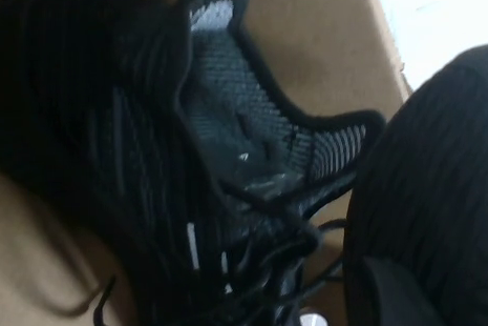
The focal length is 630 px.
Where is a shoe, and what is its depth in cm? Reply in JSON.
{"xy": [141, 114], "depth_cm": 20.5}
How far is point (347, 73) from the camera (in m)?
0.262
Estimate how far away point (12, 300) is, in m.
0.238
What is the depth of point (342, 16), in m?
0.242
